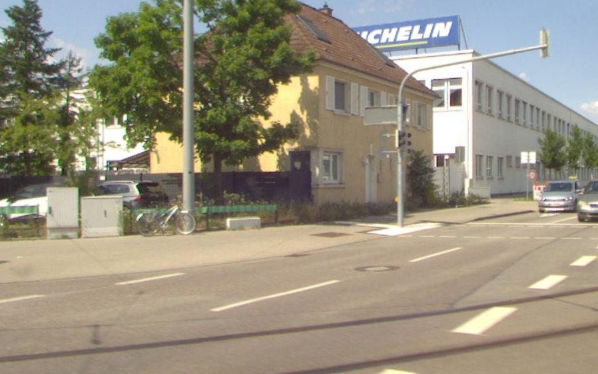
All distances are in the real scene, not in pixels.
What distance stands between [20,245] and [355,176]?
582 inches

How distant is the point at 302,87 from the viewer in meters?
26.2

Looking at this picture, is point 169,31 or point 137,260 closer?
point 137,260

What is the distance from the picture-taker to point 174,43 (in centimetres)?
2565

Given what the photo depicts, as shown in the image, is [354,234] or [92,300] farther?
[354,234]

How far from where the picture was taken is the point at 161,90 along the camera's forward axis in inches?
977

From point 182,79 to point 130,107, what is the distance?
6.31ft

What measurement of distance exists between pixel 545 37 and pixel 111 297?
15960mm

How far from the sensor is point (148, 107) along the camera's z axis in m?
22.7

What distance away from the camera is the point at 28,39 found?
47281mm

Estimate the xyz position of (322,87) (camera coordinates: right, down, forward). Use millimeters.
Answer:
(990, -3812, 26078)

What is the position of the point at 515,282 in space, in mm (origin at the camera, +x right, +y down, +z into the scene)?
(3231, 1365, 9551)

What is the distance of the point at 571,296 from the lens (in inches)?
325

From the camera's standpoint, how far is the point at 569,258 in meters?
12.5

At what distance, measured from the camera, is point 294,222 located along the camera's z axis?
74.2ft

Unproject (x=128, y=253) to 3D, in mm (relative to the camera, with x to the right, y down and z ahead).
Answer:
(-3929, 1463, 15620)

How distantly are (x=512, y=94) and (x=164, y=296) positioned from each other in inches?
1994

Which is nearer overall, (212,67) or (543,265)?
(543,265)

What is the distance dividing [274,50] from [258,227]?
5538mm

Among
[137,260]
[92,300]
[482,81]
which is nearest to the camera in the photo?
[92,300]

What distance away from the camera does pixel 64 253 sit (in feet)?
51.4

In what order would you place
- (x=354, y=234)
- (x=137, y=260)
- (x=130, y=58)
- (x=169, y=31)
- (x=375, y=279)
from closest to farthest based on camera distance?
(x=375, y=279)
(x=137, y=260)
(x=354, y=234)
(x=169, y=31)
(x=130, y=58)

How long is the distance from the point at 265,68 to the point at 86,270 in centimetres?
1000
